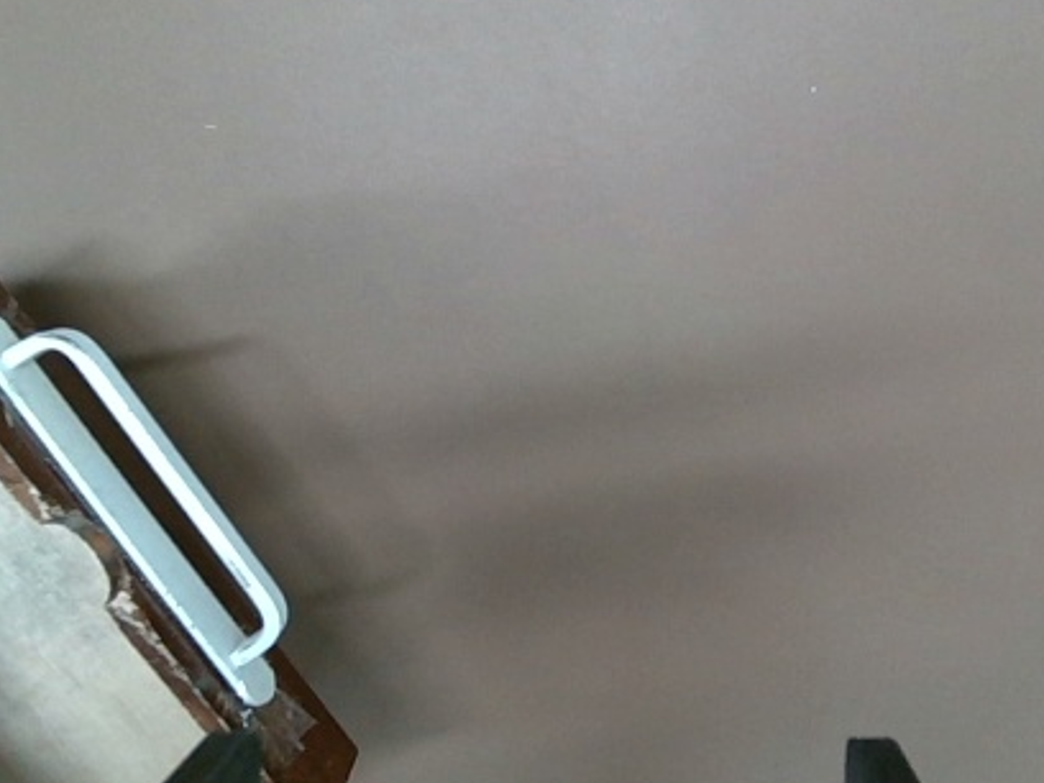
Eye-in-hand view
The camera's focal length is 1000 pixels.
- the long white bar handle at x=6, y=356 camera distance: 16.2 inches
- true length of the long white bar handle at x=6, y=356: 6.5 inches
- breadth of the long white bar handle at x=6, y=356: 1.6 inches
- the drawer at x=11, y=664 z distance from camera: 18.4 inches
